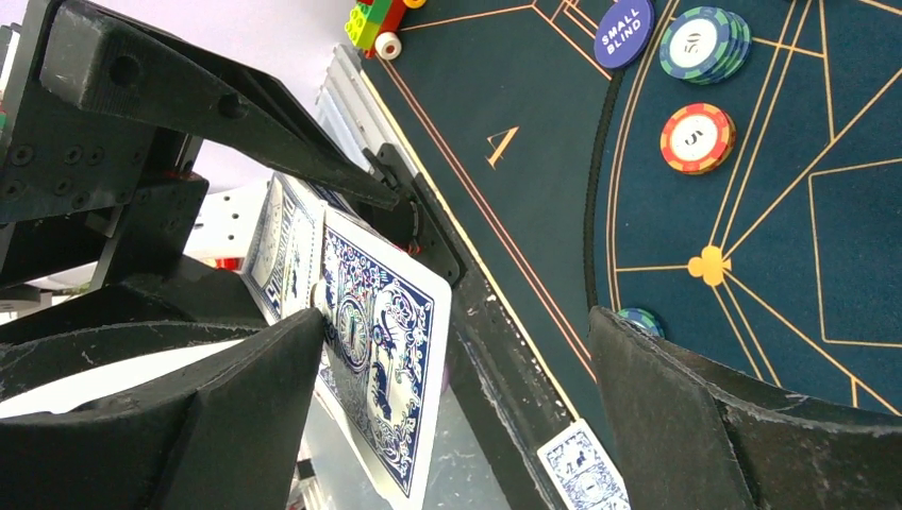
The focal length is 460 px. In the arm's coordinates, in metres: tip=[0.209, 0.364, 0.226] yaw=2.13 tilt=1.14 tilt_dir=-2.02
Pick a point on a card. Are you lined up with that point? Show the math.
Card: at (584, 473)
Where the gripper would land if lowered vertically: (453, 342)
Error right in the image ≈ -0.099 m (measured in the arm's xy plane; from this camera angle, the point appears right of the landing spot)
Error up in the image ≈ -0.126 m
Image right, in the arm's axes = (cos(yaw), sin(yaw)) = (cos(2.13), sin(2.13)) = (-0.531, 0.848)
Image up, in the arm's axes = (-sin(yaw), cos(yaw)) = (-0.848, -0.531)
Move = error right × image right + error up × image up = -0.099 × (-0.531, 0.848) + (-0.126) × (-0.848, -0.531) = (0.159, -0.017) m
Target = tip + move = (0.209, 0.364) + (0.159, -0.017) = (0.368, 0.347) m
Length of the move = √(0.159² + (-0.017)²) = 0.160 m
Lined up (within 0.02 m)? 0.160 ≥ 0.02, so no
